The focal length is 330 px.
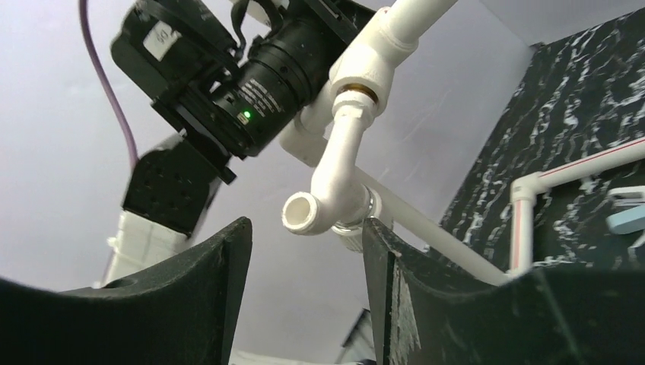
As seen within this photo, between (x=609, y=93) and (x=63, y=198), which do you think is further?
(x=63, y=198)

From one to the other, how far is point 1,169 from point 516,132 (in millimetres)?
929

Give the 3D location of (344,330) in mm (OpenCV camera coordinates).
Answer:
(46, 319, 725)

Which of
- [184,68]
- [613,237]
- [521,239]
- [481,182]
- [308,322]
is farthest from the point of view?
[308,322]

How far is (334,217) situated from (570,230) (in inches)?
16.96

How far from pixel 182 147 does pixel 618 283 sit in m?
0.235

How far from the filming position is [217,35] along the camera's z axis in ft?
0.713

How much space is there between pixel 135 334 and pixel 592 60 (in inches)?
30.46

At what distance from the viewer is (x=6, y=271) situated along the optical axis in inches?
22.11

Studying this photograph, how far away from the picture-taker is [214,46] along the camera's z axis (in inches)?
8.38

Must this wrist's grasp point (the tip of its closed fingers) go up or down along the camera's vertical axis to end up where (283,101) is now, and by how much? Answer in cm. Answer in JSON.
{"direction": "up", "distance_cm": 7.9}

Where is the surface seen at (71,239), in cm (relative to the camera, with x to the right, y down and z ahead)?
(-44.7, 9.5, 58.1)

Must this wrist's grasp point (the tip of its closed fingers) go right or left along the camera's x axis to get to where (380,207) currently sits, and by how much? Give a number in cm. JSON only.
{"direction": "right", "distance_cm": 4.2}

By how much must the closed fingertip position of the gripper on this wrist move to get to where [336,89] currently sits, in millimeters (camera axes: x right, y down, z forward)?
(16, -79, 59)

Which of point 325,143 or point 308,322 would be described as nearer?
point 325,143

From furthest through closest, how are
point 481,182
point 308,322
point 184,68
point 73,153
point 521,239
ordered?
point 308,322, point 481,182, point 73,153, point 521,239, point 184,68

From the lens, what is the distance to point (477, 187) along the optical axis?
2.147 feet

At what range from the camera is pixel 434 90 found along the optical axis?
0.739 meters

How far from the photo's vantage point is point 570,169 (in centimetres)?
46.2

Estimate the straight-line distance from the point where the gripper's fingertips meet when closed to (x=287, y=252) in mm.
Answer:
542

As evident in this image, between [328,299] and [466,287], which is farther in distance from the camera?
[328,299]

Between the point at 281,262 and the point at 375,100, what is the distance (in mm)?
526

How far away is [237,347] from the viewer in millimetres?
658

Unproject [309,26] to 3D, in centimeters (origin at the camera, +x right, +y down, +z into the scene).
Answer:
(-1.1, -12.4, 25.4)

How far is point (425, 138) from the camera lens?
0.743m

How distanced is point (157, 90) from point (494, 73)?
784 mm

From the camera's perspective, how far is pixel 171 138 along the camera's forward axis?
9.29 inches
